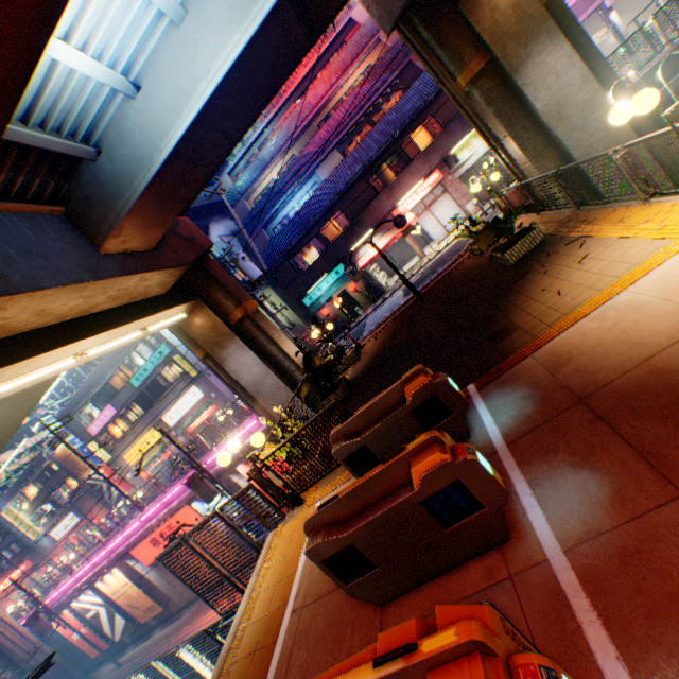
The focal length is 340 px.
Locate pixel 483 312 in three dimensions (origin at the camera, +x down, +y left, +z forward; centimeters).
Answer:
(-65, -344, 812)

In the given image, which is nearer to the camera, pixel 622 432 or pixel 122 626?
pixel 622 432

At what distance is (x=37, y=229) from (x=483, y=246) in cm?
1076

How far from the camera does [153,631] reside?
24812 mm

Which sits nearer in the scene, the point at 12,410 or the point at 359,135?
the point at 12,410

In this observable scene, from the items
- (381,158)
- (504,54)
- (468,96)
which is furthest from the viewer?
(381,158)

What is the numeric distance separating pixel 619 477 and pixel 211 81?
31.1ft

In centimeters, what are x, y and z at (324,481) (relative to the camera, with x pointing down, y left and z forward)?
(308, 33, 737)

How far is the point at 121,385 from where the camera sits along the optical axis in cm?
3297

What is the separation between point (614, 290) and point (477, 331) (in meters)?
2.74

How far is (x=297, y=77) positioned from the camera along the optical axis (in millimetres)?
27734

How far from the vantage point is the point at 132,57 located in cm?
701

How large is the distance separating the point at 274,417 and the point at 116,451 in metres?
29.1

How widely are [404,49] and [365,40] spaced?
367 centimetres

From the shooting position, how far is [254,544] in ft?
26.1

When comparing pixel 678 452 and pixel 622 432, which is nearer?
pixel 678 452

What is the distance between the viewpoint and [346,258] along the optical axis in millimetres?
25578

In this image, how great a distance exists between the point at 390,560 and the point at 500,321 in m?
5.21

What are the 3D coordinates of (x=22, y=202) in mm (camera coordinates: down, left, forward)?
(-3097, 7138, 7652)

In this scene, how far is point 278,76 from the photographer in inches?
338

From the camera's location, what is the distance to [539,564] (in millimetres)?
2877

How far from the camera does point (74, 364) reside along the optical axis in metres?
9.24

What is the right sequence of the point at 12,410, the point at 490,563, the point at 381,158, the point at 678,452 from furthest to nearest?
1. the point at 381,158
2. the point at 12,410
3. the point at 490,563
4. the point at 678,452
